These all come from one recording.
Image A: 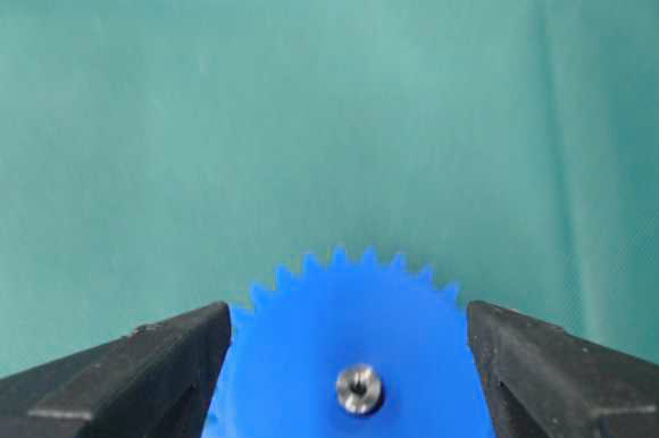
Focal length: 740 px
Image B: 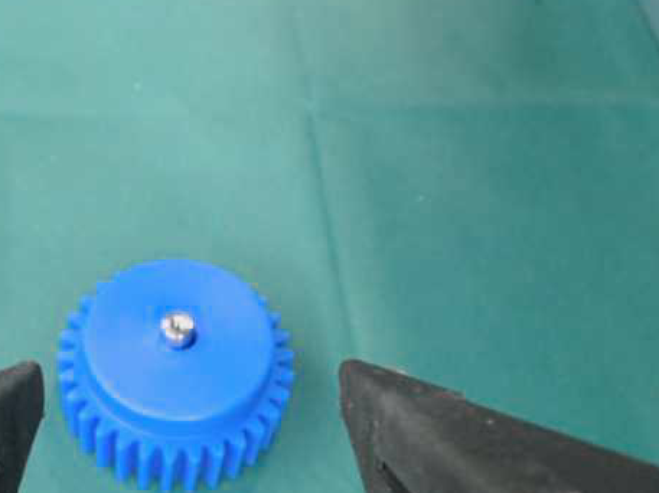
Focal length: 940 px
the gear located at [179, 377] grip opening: 9 cm
